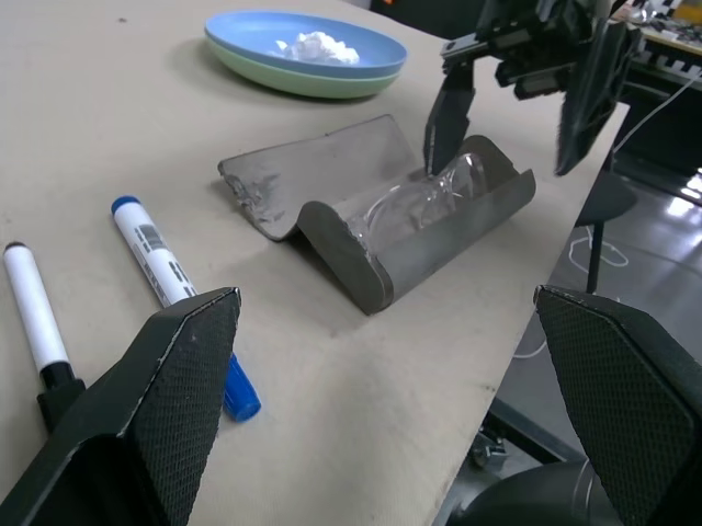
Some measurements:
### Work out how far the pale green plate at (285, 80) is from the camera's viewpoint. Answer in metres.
0.299 metres

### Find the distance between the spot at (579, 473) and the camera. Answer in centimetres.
40.0 centimetres

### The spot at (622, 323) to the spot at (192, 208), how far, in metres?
0.165 metres

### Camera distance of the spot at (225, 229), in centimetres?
18.0 centimetres

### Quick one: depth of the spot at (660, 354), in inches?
2.6 inches

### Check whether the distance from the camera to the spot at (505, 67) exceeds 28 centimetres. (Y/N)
N

